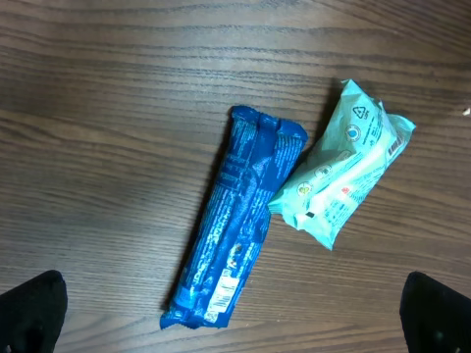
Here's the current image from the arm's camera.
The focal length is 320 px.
With x set to the long blue packet at (268,137)'s center column, would img[:, x:] contain the barcode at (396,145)'s center? Answer: yes
A stop to keep the barcode from being shoved away by the gripper should go on which side of the barcode, left or right, in the camera's view? Answer: right
If this photo were flipped left to right, would the green packet at (361,143) appear to the right or left of the long blue packet at (268,137)? Answer: left
Which side of centre, left or right, is the only one the green packet at (361,143) is absent from? Answer: left
